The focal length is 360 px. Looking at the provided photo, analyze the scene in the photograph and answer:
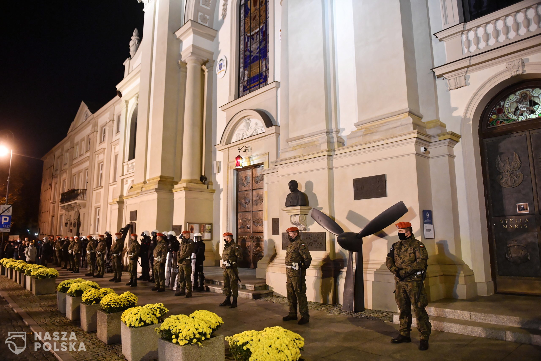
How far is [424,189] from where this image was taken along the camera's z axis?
7961 millimetres

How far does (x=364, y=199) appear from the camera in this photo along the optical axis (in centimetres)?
868

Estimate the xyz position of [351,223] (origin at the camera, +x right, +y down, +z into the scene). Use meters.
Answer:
(2.03, 1.06, 8.87)

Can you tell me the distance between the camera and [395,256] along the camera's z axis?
6027 millimetres

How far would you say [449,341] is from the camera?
18.5 feet

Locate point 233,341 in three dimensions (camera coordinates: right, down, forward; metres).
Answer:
(-0.42, 1.85, 4.07)

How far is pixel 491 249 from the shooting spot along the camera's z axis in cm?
812

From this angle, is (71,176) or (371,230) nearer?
(371,230)

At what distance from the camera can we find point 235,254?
9320mm

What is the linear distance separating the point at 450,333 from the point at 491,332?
0.65 metres

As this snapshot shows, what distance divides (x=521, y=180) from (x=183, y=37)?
52.8 feet

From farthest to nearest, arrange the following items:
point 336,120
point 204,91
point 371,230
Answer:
point 204,91 > point 336,120 > point 371,230

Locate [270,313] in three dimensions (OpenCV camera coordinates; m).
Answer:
(0.01, 2.97, 7.94)

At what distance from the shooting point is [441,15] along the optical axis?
898 centimetres

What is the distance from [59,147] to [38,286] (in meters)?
40.2

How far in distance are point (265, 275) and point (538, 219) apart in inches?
301

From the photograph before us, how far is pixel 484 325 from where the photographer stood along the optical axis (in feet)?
19.1

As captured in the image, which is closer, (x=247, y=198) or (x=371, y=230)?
(x=371, y=230)

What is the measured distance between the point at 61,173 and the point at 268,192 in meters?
39.6

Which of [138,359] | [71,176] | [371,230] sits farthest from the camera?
[71,176]

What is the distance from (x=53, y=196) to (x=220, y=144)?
3885 cm

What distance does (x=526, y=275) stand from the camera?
7.66 m

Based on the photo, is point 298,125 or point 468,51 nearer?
point 468,51
